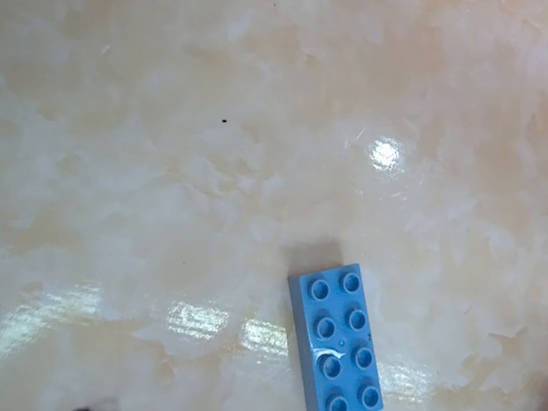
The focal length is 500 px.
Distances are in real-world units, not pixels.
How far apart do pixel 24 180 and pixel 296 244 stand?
0.125 meters

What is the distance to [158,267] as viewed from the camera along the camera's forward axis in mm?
240

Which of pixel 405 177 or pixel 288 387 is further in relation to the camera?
pixel 405 177

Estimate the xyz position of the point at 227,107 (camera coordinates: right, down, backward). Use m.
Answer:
(-0.022, -0.048, -0.258)

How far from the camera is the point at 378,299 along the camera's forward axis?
0.866 ft

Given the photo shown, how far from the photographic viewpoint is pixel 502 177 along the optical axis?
295mm

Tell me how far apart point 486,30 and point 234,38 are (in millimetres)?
171

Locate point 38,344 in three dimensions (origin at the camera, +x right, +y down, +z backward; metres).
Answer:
(-0.094, 0.052, -0.225)

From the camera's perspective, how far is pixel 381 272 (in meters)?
0.266

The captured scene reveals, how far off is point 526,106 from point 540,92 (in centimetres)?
1.7

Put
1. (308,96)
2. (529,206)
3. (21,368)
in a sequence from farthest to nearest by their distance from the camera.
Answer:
(529,206)
(308,96)
(21,368)

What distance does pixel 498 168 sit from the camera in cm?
29.5

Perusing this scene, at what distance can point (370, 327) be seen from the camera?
261mm

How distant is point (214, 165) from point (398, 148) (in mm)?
105

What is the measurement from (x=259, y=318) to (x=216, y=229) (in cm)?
4.5

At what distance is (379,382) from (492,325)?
86 mm

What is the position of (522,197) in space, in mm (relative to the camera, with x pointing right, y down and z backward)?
(158, -5, -296)

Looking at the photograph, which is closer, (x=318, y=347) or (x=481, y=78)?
(x=318, y=347)

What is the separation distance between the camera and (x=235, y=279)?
24.8cm

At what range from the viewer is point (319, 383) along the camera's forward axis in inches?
9.12

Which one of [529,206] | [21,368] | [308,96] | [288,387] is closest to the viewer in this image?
[21,368]

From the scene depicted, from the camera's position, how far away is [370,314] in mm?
262

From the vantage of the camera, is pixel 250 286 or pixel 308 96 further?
pixel 308 96
